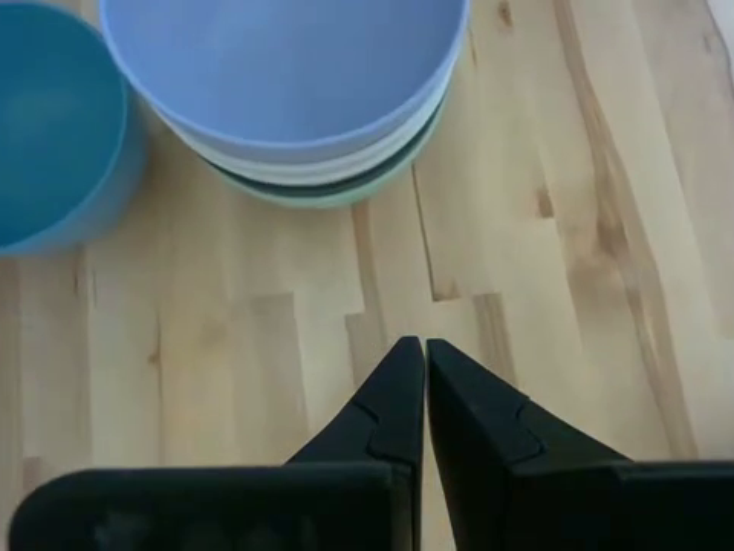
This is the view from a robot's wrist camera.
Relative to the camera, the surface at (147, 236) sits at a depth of 33.1 cm.
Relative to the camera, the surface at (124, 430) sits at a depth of 30.9 cm.
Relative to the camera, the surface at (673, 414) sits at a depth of 29.3 cm.
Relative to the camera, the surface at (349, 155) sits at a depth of 20.8 cm.
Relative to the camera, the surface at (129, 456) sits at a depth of 30.6 cm.
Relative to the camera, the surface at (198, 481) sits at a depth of 3.5 cm.
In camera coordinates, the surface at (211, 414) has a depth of 30.8 cm.
